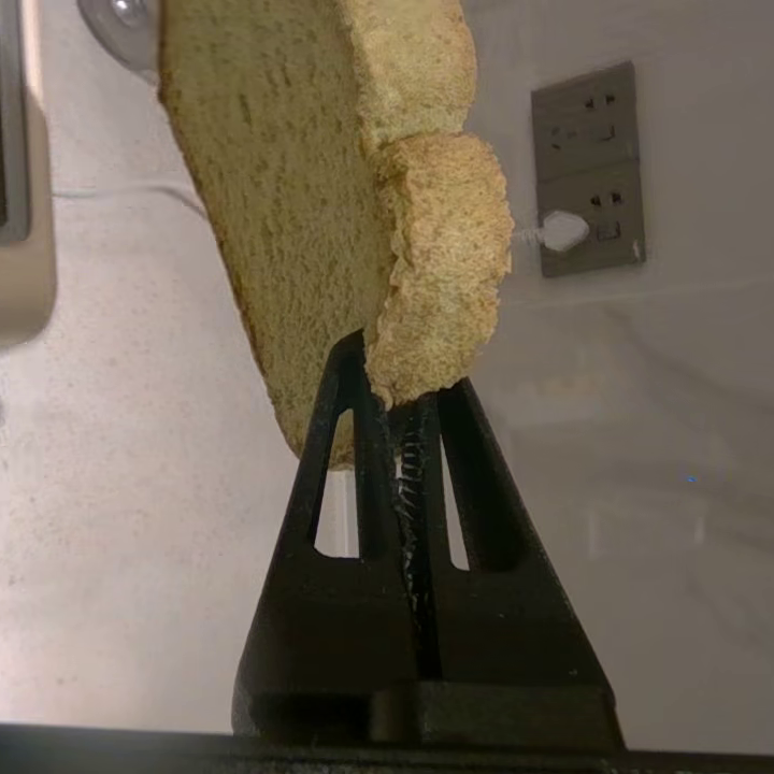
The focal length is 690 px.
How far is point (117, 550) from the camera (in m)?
0.562
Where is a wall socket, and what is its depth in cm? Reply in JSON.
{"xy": [589, 186], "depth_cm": 58.9}
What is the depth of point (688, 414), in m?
0.544
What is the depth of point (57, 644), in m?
0.514
